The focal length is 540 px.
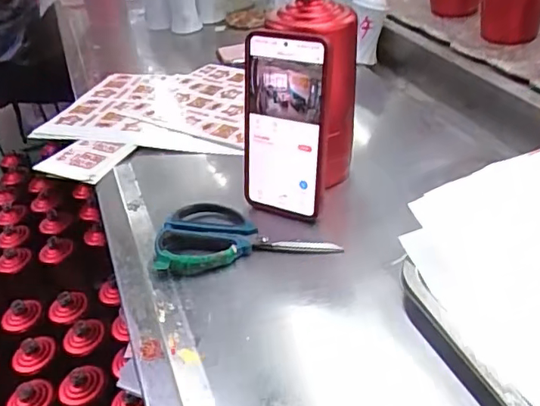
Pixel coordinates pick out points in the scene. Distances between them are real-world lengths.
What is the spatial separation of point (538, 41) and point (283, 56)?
0.481m

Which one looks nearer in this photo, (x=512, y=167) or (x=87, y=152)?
(x=512, y=167)

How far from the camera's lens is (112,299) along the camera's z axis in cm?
109.0

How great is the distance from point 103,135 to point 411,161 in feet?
1.242

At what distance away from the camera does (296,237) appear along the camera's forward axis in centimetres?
50.0

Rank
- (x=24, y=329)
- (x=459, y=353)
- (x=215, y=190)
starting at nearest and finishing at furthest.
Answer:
(x=459, y=353) < (x=215, y=190) < (x=24, y=329)

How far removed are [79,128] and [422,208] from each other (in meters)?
0.462

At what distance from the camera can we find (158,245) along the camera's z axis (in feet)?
1.607

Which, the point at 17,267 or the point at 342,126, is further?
the point at 17,267

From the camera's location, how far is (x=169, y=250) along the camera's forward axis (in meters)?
0.489

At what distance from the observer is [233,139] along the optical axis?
25.95 inches

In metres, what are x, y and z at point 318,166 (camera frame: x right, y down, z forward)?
(0.043, -0.033, 0.490)

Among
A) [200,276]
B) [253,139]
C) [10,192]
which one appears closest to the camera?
[200,276]

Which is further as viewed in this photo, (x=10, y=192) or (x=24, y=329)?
(x=10, y=192)

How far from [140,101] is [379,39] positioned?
0.387 metres

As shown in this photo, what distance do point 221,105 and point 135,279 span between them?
34.6 centimetres

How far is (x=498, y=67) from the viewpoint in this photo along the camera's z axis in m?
0.710

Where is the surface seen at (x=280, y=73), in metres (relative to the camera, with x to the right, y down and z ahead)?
(0.009, -0.115, 0.485)

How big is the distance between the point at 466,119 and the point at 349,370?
1.537ft

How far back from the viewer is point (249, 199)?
0.545 metres

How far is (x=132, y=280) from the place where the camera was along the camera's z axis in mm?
466

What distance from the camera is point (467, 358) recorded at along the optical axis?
360 millimetres

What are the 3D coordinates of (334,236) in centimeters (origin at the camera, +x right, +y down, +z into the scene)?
(5.9, 3.1, 49.4)
